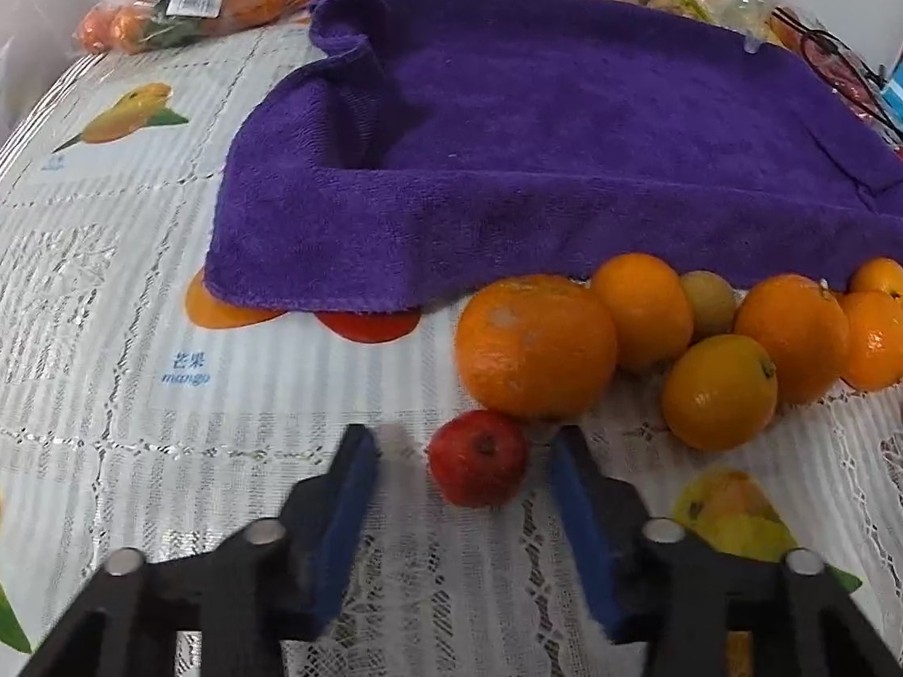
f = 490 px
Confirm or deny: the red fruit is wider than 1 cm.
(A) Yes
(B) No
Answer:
A
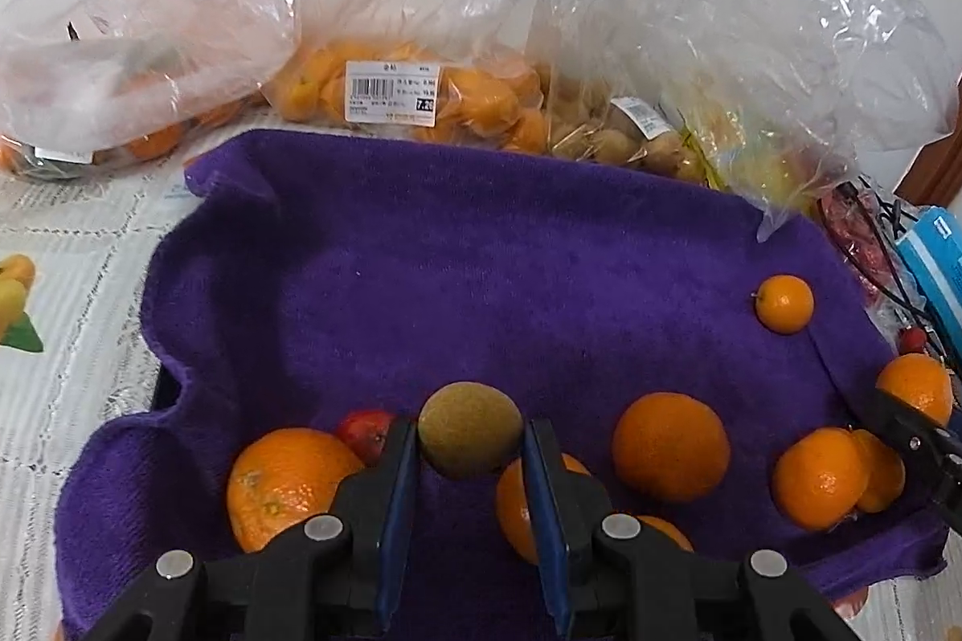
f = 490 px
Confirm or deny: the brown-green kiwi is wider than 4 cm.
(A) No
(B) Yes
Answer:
A
